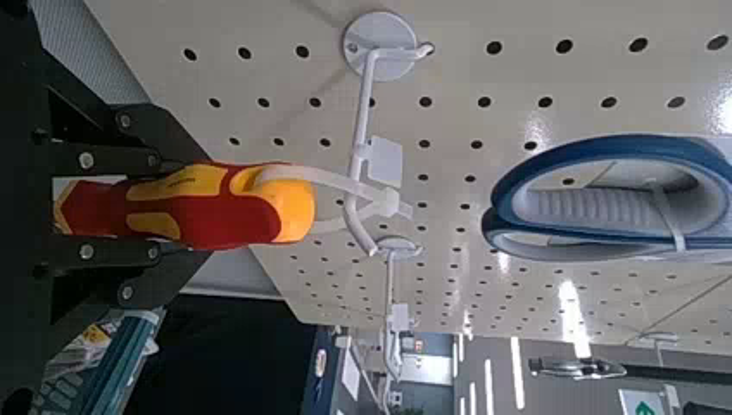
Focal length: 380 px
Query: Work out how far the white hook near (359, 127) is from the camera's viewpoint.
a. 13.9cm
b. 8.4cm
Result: a
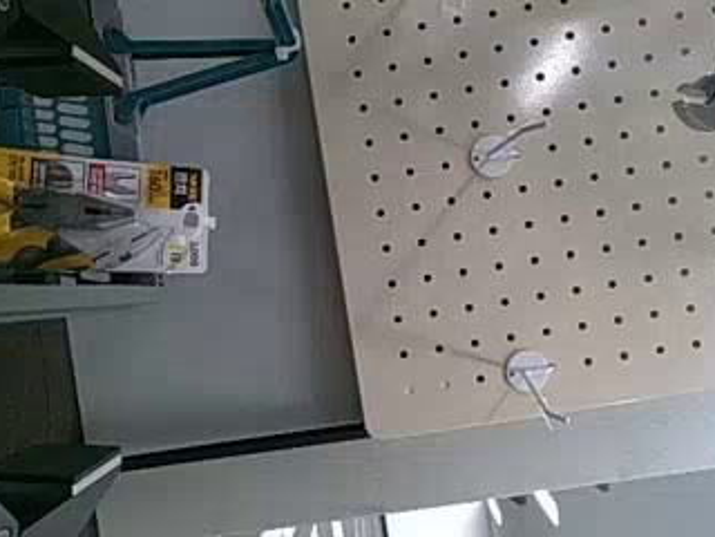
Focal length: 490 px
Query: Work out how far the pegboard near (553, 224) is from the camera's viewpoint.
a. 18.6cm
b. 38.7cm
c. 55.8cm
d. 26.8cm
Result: b
